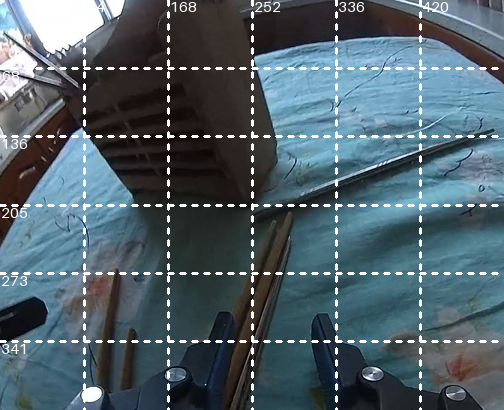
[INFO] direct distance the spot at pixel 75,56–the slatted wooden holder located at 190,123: 15.0 cm
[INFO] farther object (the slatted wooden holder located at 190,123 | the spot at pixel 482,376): the slatted wooden holder located at 190,123
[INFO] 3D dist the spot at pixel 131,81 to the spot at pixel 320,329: 16.8 cm
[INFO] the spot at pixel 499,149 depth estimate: 16.3 cm
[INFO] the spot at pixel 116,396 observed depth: 6.5 cm
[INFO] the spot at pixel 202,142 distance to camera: 17.1 cm
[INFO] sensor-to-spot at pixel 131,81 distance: 15.4 cm
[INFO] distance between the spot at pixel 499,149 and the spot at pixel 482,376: 17.8 cm
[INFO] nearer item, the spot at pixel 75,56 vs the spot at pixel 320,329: the spot at pixel 320,329
